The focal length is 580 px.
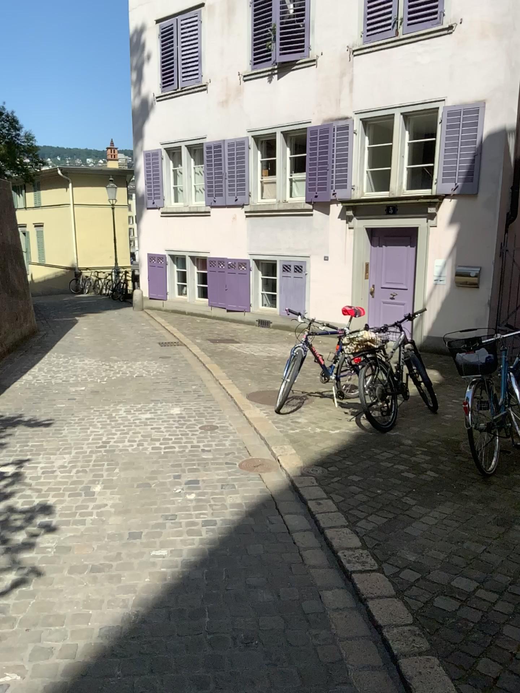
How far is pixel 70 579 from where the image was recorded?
8.88 feet

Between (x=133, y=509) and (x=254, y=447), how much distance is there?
1305 mm

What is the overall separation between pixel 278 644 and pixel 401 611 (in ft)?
1.79

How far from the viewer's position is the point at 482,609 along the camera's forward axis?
2.49m

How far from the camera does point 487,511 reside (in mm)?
3471

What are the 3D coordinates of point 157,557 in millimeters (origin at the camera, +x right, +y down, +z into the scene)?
(-526, 1079, 2930)

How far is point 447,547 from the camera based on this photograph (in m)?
3.04

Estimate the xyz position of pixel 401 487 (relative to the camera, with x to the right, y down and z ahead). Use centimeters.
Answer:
(92, 94, 382)

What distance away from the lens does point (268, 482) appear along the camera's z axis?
12.8 ft

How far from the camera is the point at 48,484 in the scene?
12.5 feet

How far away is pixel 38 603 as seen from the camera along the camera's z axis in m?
2.51

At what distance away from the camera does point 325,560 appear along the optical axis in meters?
2.92

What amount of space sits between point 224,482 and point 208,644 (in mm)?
1649

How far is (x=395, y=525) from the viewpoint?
327 centimetres

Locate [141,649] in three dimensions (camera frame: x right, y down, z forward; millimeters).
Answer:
(-464, 1178, 2234)
